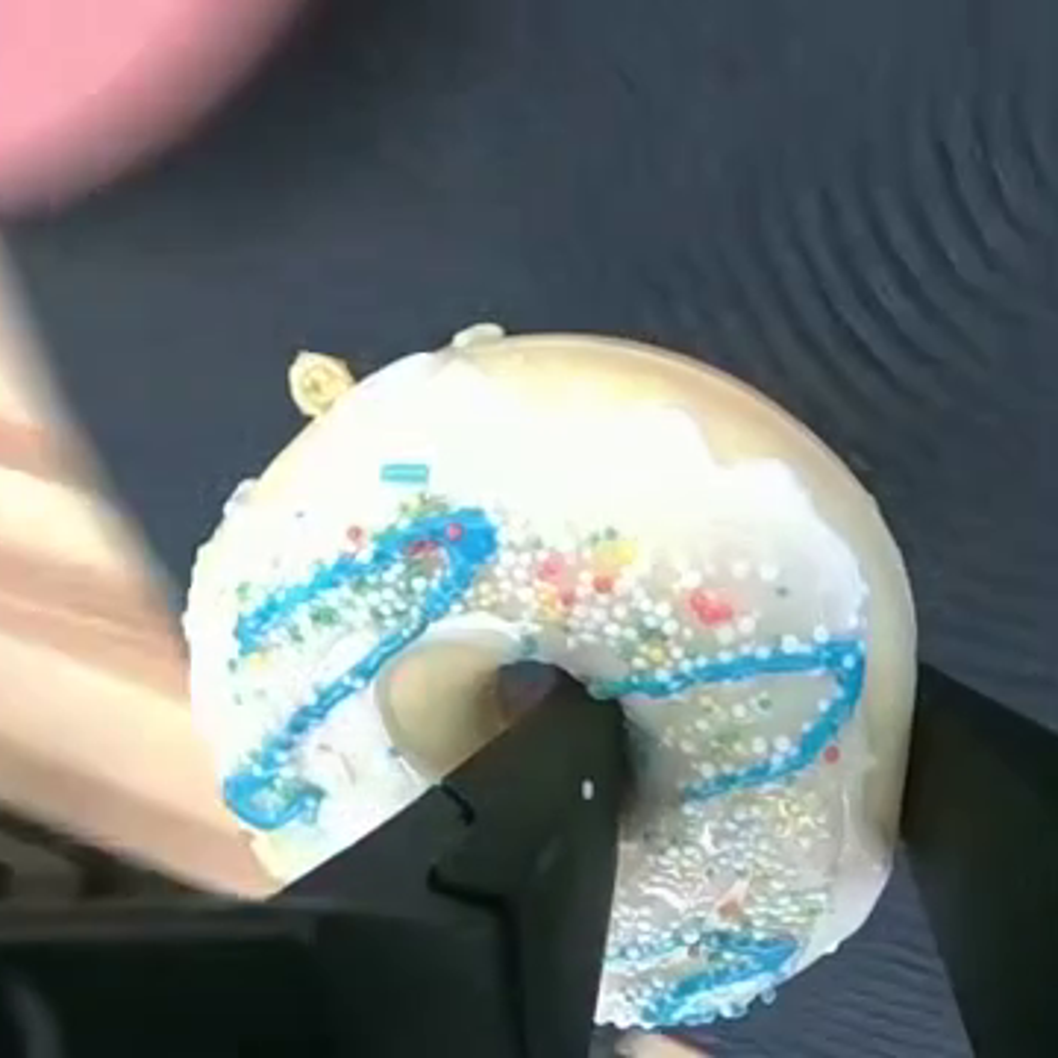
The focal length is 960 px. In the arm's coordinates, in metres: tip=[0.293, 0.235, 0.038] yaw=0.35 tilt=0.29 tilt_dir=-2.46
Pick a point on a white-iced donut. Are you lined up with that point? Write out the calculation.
White-iced donut: at (574, 648)
Going straight down, the gripper lands at: (752, 699)
Error right in the image: about -0.014 m
Error up in the image: about 0.016 m
Image right, in the arm's axes = (cos(yaw), sin(yaw)) = (cos(0.35), sin(0.35)) = (0.939, 0.343)
Image up, in the arm's axes = (-sin(yaw), cos(yaw)) = (-0.343, 0.939)
Move = error right * image right + error up * image up = -0.014 * (0.939, 0.343) + 0.016 * (-0.343, 0.939) = (-0.019, 0.010) m
Target = tip + move = (0.293, 0.235) + (-0.019, 0.010) = (0.274, 0.245) m
Distance to move = sqrt((-0.019)^2 + 0.010^2) = 0.021 m
Lined up (within 0.02 m)? 0.021 >= 0.02, so no
